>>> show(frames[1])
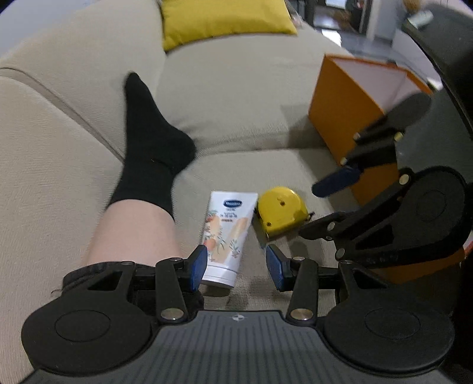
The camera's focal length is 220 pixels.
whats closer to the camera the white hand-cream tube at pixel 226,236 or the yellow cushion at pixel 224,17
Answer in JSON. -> {"result": "white hand-cream tube"}
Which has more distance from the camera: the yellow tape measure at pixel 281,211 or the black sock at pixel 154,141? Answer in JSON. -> {"result": "black sock"}
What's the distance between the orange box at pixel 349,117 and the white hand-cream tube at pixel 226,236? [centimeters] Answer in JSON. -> {"result_cm": 19.9}
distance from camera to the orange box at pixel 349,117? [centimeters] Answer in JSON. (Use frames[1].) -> {"result_cm": 23.2}
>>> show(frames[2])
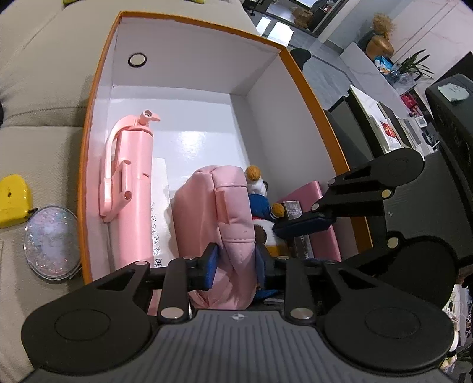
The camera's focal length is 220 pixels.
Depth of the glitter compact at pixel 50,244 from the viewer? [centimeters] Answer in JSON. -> {"result_cm": 13.8}
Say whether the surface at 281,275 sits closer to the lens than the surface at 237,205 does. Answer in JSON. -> {"result": true}
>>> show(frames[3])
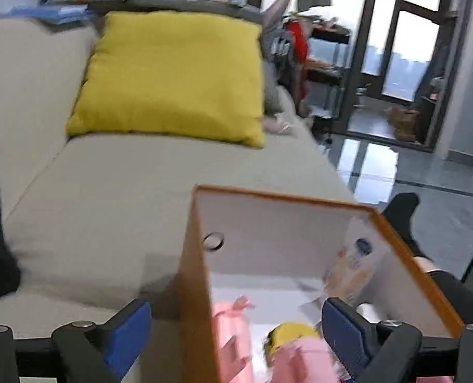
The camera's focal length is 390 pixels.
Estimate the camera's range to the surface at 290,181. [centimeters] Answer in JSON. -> {"result_cm": 76.3}
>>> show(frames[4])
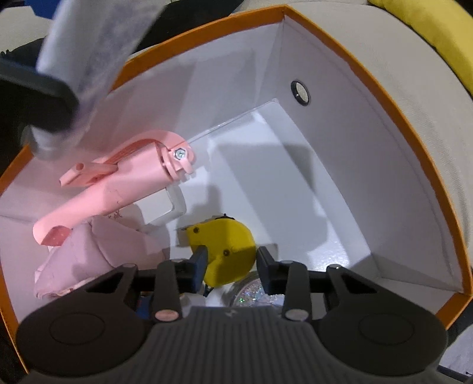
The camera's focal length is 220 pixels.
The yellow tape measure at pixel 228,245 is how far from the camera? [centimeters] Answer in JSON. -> {"result_cm": 14.3}
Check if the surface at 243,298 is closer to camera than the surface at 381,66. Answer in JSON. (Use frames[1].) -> {"result": true}
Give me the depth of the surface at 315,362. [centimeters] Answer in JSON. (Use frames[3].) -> {"result_cm": 24.9}
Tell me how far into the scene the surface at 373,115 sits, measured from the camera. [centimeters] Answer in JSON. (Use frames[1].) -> {"result_cm": 18.9}
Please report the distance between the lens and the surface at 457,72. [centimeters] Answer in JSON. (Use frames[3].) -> {"result_cm": 261.2}
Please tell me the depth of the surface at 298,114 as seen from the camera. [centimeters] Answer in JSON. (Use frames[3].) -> {"result_cm": 195.2}
